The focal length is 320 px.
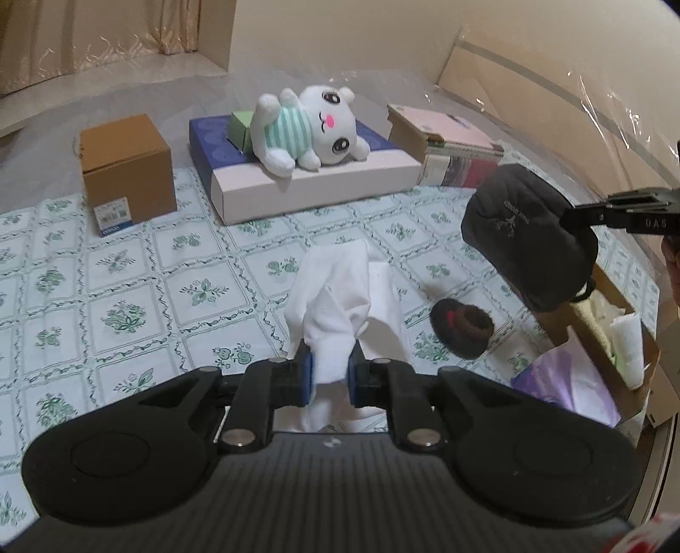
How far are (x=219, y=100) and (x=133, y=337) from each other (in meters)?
0.707

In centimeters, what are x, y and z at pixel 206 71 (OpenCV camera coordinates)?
(-49.9, -78.7, 101.4)

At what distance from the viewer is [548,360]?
0.281 m

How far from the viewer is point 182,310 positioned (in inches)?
12.10

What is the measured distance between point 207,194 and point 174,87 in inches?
25.46

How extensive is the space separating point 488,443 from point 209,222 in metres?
0.422

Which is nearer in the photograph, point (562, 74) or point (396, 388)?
point (396, 388)

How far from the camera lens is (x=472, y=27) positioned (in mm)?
1259

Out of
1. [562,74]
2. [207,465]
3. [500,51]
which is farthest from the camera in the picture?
[500,51]

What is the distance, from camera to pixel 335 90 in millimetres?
420

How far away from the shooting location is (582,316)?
1.109 feet

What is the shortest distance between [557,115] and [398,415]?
5.368 feet

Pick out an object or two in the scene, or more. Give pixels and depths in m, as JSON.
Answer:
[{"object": "crumpled white cloth", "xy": [346, 298], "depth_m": 0.151}]

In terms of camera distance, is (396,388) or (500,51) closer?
(396,388)

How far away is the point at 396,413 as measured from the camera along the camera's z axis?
71 millimetres

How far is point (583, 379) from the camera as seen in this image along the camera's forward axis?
0.250m

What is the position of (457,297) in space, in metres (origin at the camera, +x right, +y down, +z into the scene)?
(0.170, 0.038, 0.407)

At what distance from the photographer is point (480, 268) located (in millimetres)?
459
